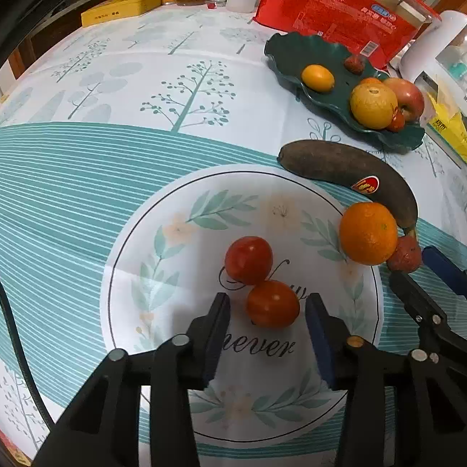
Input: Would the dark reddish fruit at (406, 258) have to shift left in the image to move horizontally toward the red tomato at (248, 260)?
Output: yes
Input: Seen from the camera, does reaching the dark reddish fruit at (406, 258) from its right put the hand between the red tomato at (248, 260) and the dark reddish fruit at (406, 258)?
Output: no
